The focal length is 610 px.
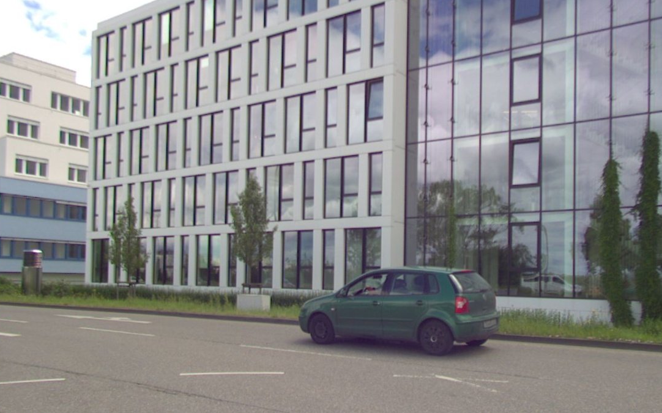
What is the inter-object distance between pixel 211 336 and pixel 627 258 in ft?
67.9

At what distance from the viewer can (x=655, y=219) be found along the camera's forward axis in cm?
2298

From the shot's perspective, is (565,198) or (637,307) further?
(565,198)

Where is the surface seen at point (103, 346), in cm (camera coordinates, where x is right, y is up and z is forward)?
(-436, -261, 1145)

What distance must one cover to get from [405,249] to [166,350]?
63.9 feet

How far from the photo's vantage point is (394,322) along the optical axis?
10.4 metres

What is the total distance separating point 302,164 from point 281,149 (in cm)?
171

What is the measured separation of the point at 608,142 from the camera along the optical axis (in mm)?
24675

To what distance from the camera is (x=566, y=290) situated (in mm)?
24847

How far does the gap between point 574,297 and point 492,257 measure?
6.87 m

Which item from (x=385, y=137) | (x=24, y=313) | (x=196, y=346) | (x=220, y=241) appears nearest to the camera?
(x=196, y=346)

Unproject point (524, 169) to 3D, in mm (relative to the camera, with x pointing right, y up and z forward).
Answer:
(9714, 1762, 31002)

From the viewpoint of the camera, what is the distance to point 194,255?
36.2 meters

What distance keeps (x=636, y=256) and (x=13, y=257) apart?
48.6m

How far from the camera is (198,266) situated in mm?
36300

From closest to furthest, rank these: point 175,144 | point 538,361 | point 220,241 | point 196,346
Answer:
1. point 538,361
2. point 196,346
3. point 220,241
4. point 175,144

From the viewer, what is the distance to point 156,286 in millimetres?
37856

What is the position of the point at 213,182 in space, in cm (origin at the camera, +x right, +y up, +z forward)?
(-691, 131, 3591)

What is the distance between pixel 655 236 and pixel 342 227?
44.5ft

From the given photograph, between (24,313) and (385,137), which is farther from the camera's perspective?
(385,137)

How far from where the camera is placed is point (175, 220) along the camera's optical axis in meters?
37.4

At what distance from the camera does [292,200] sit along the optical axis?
3183cm

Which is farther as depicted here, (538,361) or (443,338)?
(443,338)
